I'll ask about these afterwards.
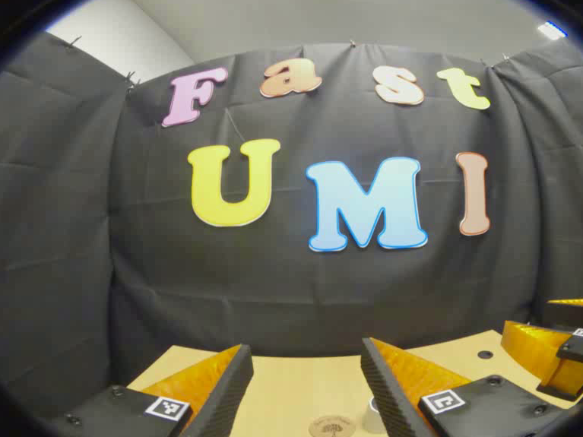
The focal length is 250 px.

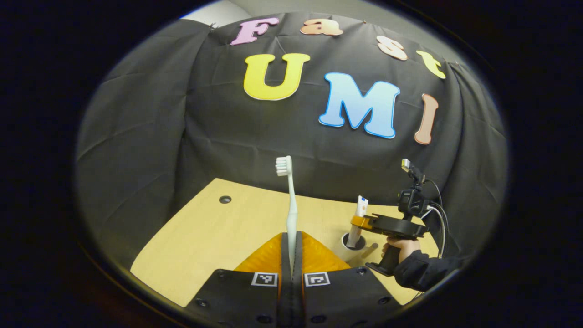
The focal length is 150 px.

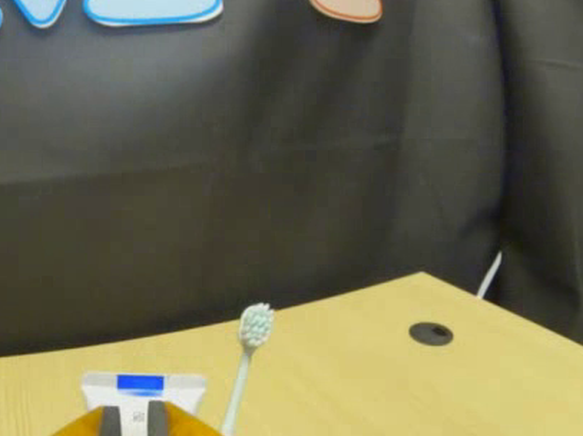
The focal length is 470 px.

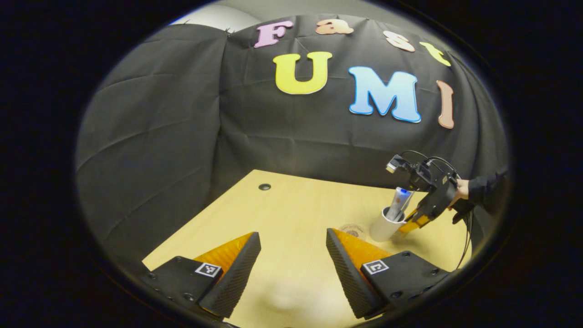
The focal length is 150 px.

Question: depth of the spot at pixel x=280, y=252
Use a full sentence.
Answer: The camera's distance to the spot at pixel x=280, y=252 comes out to 13.9 inches.

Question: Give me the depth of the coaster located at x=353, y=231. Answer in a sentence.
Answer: The depth at the coaster located at x=353, y=231 is 16.7 inches.

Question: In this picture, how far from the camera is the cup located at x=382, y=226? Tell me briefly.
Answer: The depth of the cup located at x=382, y=226 is 13.8 inches.

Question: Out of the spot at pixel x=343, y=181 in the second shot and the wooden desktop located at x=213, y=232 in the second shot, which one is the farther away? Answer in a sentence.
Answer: Of the spot at pixel x=343, y=181 in the second shot and the wooden desktop located at x=213, y=232 in the second shot, the more distant from the viewpoint is the spot at pixel x=343, y=181 in the second shot.

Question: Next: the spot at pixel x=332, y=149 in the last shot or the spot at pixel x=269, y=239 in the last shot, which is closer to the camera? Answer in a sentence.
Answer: Weighing the spot at pixel x=332, y=149 in the last shot against the spot at pixel x=269, y=239 in the last shot for camera distance, the nearer is the spot at pixel x=269, y=239 in the last shot.

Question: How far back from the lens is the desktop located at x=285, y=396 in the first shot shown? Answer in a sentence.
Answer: Looking through the camera, the desktop located at x=285, y=396 in the first shot shown is about 15.9 inches away.

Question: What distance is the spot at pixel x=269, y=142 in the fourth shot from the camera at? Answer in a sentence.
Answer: The spot at pixel x=269, y=142 in the fourth shot is at a depth of 33.6 inches.

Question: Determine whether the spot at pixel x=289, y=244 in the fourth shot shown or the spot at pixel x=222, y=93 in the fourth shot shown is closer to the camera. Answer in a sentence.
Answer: Of the spot at pixel x=289, y=244 in the fourth shot shown and the spot at pixel x=222, y=93 in the fourth shot shown, the one in front from the camera's view is the spot at pixel x=289, y=244 in the fourth shot shown.

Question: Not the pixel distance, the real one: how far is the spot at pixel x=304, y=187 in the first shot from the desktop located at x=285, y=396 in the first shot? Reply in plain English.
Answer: Straight-line distance, the spot at pixel x=304, y=187 in the first shot to the desktop located at x=285, y=396 in the first shot: 23.5 inches.

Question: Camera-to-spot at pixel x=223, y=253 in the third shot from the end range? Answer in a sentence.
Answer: The spot at pixel x=223, y=253 in the third shot from the end lies at roughly 14.1 inches from the camera.

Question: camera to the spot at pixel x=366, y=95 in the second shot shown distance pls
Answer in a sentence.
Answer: Seen from the camera, the spot at pixel x=366, y=95 in the second shot shown lies at a depth of 22.7 inches.

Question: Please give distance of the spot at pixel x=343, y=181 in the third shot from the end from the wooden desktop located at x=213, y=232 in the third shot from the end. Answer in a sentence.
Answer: From the spot at pixel x=343, y=181 in the third shot from the end to the wooden desktop located at x=213, y=232 in the third shot from the end it is 27.0 inches.

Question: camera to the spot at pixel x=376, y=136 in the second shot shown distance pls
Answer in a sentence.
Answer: The distance from the camera to the spot at pixel x=376, y=136 in the second shot shown is 24.8 inches.

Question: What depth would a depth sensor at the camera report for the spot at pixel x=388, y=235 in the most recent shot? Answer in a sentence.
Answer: As far as I can tell, the spot at pixel x=388, y=235 in the most recent shot is 13.5 inches from the camera.

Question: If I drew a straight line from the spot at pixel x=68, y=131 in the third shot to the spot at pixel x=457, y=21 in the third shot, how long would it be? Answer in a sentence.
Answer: A string stretched from the spot at pixel x=68, y=131 in the third shot to the spot at pixel x=457, y=21 in the third shot would measure 29.0 inches.

